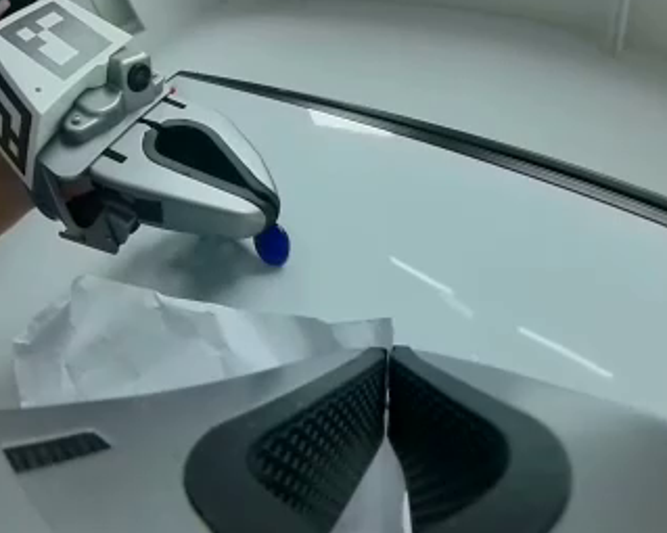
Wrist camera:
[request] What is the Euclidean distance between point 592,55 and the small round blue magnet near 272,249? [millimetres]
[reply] Roughly 1353 mm.
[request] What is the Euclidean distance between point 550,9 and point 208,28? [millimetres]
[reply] Roughly 2807 mm.
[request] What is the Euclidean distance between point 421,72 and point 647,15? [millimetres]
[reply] Roughly 963 mm.
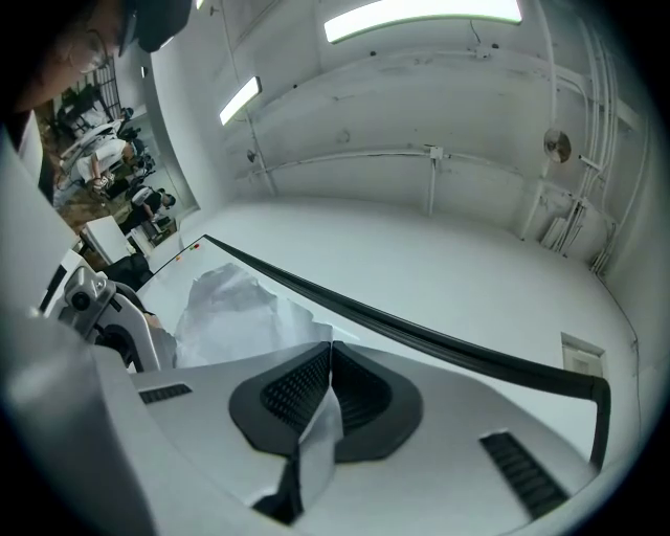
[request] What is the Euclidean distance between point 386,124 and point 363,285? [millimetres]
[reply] Roughly 1460 mm.
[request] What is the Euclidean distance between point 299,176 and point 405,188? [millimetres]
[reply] Roughly 1317 mm.
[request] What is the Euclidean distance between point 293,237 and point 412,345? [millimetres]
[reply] Roughly 1234 mm.
